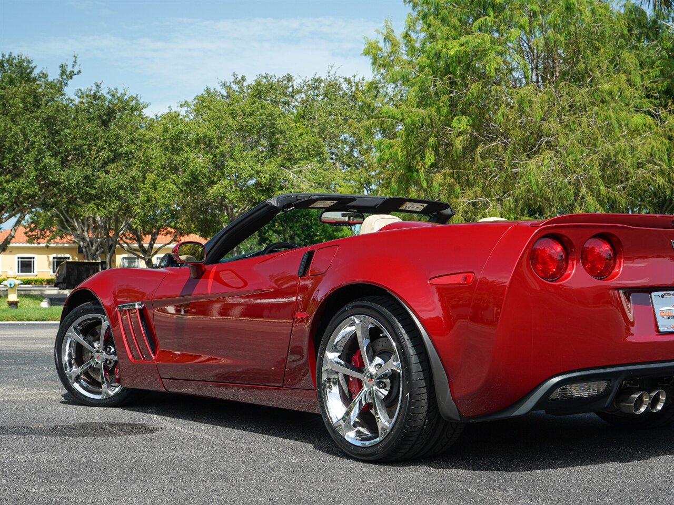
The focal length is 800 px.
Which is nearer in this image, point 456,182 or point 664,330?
point 664,330

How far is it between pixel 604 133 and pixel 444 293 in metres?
19.6

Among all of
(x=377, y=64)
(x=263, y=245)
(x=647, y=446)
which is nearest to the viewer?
(x=647, y=446)

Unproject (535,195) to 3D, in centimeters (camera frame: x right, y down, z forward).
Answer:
(521, -150, 2102)

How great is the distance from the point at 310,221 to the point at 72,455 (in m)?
1.84

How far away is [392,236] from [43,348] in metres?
7.90

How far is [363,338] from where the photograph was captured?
3.66m

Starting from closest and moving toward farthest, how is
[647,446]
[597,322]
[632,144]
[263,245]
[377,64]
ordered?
[597,322]
[647,446]
[263,245]
[632,144]
[377,64]

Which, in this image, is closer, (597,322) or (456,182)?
(597,322)

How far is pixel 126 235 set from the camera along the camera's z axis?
200 feet

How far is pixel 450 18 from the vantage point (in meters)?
23.4

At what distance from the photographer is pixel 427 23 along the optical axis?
2395cm

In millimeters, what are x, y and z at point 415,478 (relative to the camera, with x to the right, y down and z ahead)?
(325, 937, 3312)

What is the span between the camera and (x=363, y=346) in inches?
144

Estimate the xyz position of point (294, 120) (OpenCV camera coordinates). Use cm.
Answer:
(-255, -784, 4766)

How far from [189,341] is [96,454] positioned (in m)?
0.98

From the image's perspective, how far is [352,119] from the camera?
4412cm

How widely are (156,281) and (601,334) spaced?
286 cm

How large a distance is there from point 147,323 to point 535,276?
107 inches

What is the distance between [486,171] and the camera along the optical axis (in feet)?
73.6

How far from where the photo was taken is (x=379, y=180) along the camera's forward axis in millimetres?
34344

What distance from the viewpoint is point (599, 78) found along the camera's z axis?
22.3 metres

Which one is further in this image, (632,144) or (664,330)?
(632,144)
